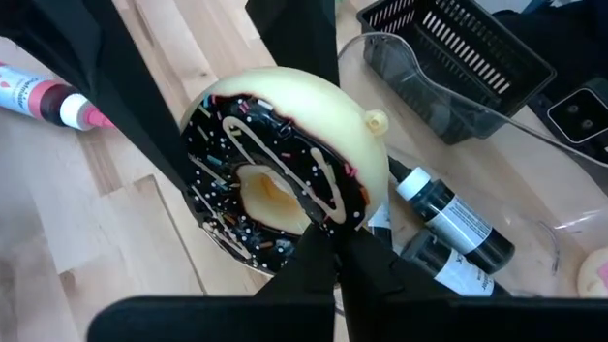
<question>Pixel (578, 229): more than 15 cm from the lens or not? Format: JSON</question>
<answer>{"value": true}</answer>
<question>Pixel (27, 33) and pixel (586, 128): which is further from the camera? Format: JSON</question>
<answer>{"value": "pixel (586, 128)"}</answer>
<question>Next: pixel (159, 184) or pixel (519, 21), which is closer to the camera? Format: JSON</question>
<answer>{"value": "pixel (159, 184)"}</answer>
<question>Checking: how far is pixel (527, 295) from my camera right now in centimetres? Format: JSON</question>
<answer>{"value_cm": 26.5}</answer>
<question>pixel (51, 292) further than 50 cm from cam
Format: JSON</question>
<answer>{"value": false}</answer>
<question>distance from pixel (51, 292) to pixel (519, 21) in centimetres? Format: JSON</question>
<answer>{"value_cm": 77.7}</answer>
